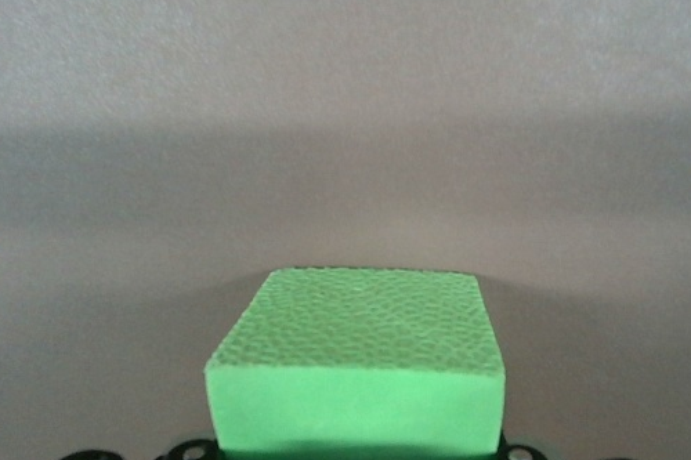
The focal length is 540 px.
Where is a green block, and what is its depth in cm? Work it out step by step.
Location: (355, 383)
Edge pixels: (210, 406), (502, 406)
Apparent size = 502 - 210 = 292 px
Physical size ≈ 5.8 cm
Distance = focal length · physical size / apparent size = 540 · 5.8 / 292 = 10.7 cm
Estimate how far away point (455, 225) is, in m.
0.16
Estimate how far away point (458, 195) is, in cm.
15.5
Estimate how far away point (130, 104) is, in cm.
15.1
